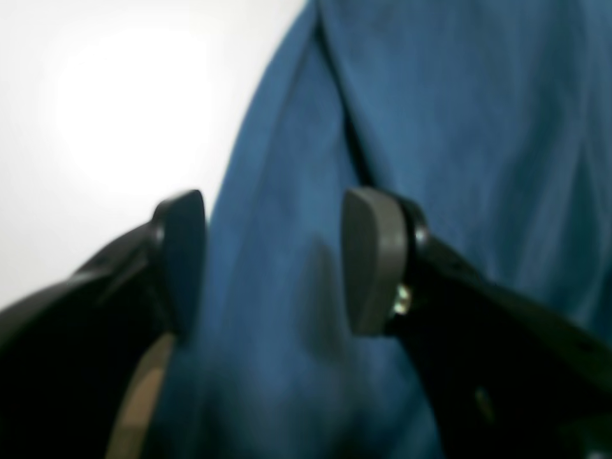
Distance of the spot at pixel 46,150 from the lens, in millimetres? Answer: 115
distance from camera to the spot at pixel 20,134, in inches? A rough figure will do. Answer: 4
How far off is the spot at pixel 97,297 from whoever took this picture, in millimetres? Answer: 67
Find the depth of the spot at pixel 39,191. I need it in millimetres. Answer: 113
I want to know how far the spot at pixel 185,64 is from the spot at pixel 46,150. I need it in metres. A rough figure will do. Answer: 0.06
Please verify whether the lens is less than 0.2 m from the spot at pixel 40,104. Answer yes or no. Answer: Yes.
